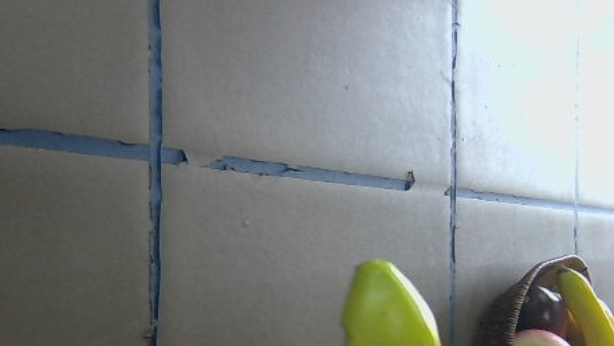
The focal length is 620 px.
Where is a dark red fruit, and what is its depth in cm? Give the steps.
Location: (542, 310)
Endpoints: (542, 328), (548, 288)
Size in the image = √((548 - 542)² + (328 - 288)²) = 40 px
True size ≈ 4.6 cm
Distance from the camera = focal length · true size / size in the image = 620 · 4.6 / 40 = 71.3 cm
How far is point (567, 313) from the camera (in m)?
0.730
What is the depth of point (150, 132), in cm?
37.9
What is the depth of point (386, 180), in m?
0.564
